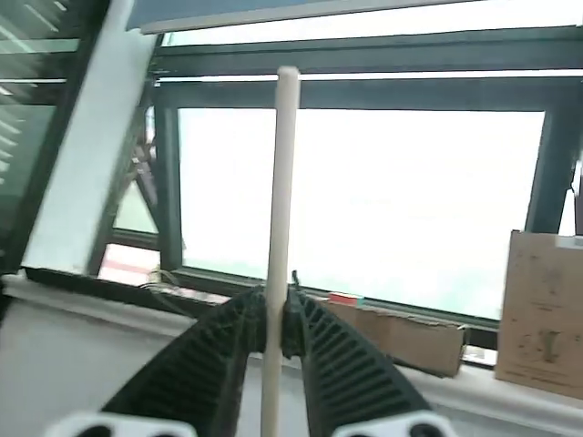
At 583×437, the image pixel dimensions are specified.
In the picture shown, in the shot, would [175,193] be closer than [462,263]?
No

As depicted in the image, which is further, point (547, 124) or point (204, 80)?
point (204, 80)

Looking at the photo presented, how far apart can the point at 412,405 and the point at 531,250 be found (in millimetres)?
483

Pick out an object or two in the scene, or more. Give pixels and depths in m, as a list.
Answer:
- held chopstick (284,182): 0.122 m

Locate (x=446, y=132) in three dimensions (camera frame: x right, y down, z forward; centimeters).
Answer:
(22.6, -13.6, 64.6)

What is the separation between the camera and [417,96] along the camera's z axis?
64.0 cm

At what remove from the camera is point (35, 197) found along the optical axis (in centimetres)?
71.2

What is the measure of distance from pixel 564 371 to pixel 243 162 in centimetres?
57.3

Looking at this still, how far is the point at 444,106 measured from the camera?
0.634 m

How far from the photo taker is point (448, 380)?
17.34 inches

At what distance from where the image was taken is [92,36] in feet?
2.386

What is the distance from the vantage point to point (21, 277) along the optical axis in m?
0.690

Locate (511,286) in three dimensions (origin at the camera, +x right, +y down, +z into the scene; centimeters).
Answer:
(25.1, 8.1, 49.7)

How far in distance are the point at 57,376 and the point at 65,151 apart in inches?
14.84

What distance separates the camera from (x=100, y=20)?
725 mm

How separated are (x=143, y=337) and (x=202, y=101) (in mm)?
422

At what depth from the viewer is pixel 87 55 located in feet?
2.381

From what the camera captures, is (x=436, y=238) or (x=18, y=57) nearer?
(x=436, y=238)
